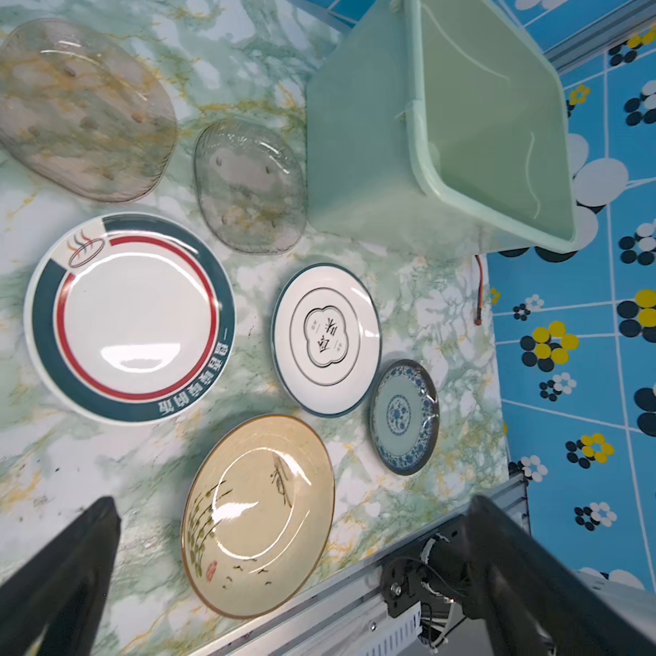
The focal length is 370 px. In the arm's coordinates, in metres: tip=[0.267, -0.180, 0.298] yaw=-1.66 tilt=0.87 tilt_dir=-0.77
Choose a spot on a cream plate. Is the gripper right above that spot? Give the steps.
Cream plate: at (323, 322)
Spot straight below the gripper: (93, 418)
Error right in the image ≈ 0.273 m
Error up in the image ≈ 0.100 m
Image right, in the arm's axes = (cos(yaw), sin(yaw)) = (cos(-1.66), sin(-1.66)) = (-0.089, -0.996)
Image up, in the arm's axes = (-sin(yaw), cos(yaw)) = (0.996, -0.089)
Move = error right · image right + error up · image up = 0.273 · (-0.089, -0.996) + 0.100 · (0.996, -0.089) = (0.075, -0.281) m
Target = tip + move = (0.267, -0.180) + (0.075, -0.281) = (0.342, -0.461) m
Distance to move = √(0.075² + (-0.281)²) = 0.291 m
Lined up (within 0.02 m)? 0.291 ≥ 0.02, so no
